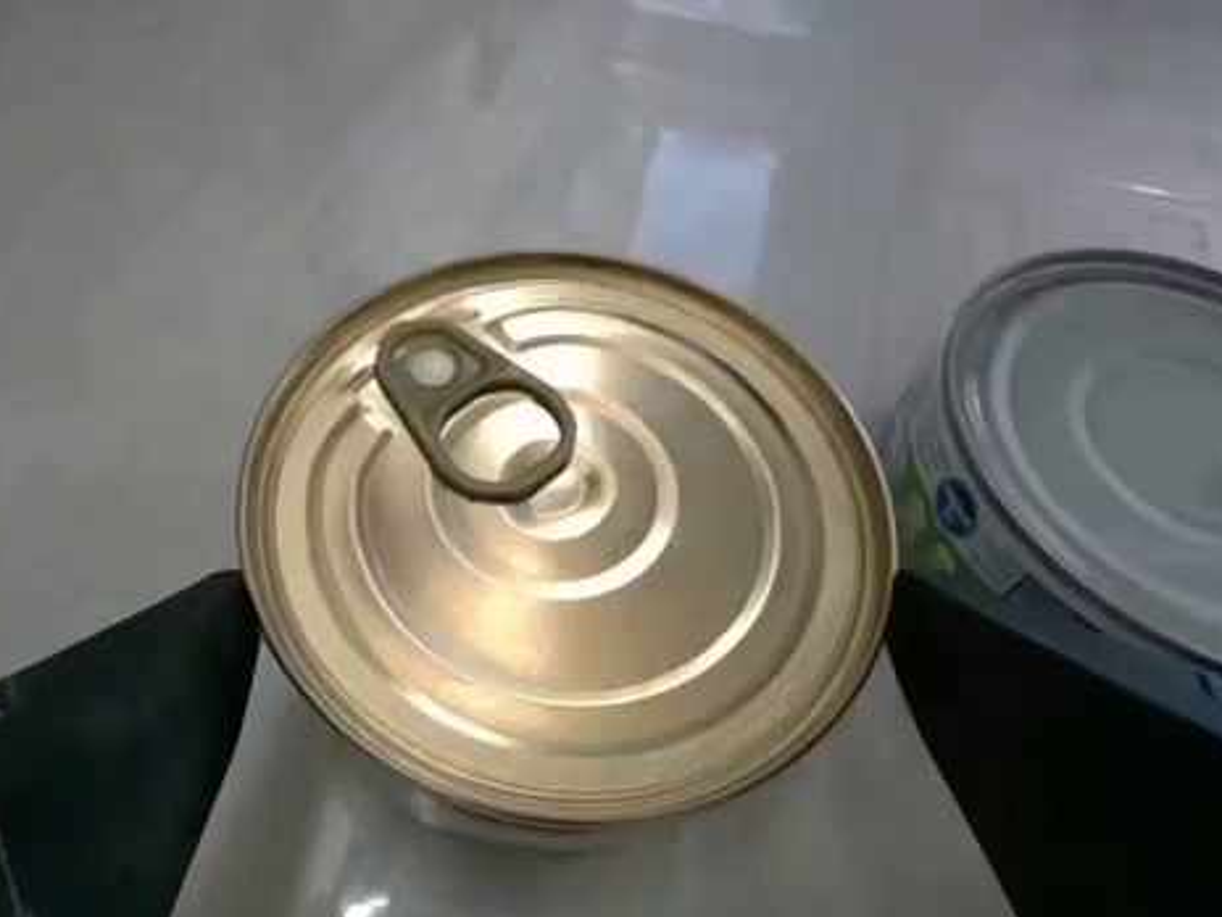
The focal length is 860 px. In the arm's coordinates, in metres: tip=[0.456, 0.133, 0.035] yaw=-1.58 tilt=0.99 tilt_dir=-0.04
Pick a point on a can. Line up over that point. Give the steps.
Can: at (564, 528)
Going straight down, the gripper lands at: (591, 617)
Error right in the image ≈ -0.005 m
Error up in the image ≈ 0.006 m
Image right, in the arm's axes = (cos(yaw), sin(yaw)) = (cos(-1.58), sin(-1.58)) = (-0.009, -1.000)
Image up, in the arm's axes = (-sin(yaw), cos(yaw)) = (1.000, -0.009)
Move = error right × image right + error up × image up = -0.005 × (-0.009, -1.000) + 0.006 × (1.000, -0.009) = (0.006, 0.005) m
New position = tip + move = (0.456, 0.133) + (0.006, 0.005) = (0.462, 0.138) m
Distance to move = √(0.006² + 0.005²) = 0.008 m
Lined up before moving (within 0.02 m)? 0.008 < 0.02, so yes
